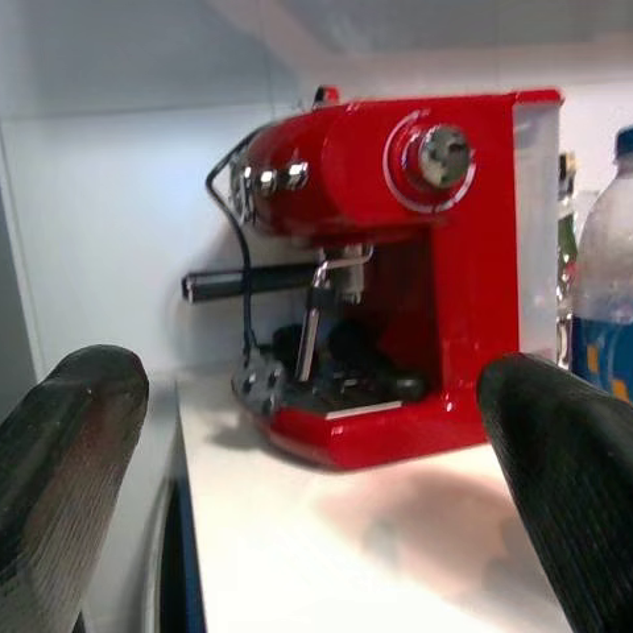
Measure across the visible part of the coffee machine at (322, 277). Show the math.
True span ≈ 31.1 cm
Edge pixels: (186, 276), (554, 280)
Span in pixels = √((554 − 186)² + (280 − 276)²) = 368 px
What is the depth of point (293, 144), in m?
0.391
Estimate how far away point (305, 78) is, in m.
0.584
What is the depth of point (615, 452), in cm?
6.6
